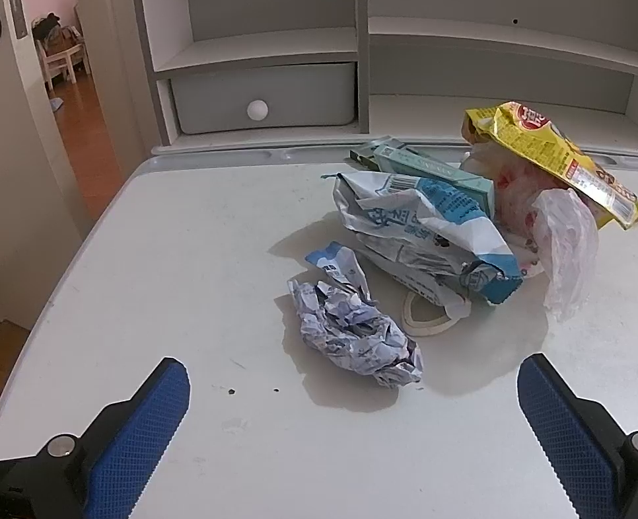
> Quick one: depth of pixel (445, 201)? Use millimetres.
roughly 252 mm
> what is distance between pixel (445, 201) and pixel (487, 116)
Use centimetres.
roughly 7.8 cm
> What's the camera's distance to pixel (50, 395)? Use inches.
roughly 9.0 in
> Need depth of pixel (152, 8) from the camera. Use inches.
roughly 15.4 in
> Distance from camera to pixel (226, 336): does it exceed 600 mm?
nope
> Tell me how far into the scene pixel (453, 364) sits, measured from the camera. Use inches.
roughly 9.3 in
